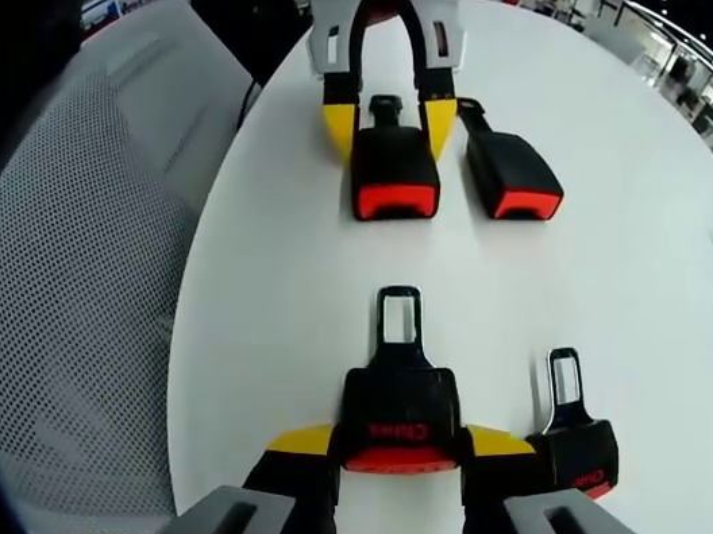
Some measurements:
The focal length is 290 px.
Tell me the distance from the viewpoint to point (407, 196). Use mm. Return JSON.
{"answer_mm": 161}
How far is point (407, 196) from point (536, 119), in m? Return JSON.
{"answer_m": 0.219}
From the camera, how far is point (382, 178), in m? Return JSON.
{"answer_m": 0.158}
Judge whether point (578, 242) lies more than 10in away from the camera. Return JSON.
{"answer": false}
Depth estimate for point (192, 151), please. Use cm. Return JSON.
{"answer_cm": 23.2}
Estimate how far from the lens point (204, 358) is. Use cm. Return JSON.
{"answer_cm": 15.0}
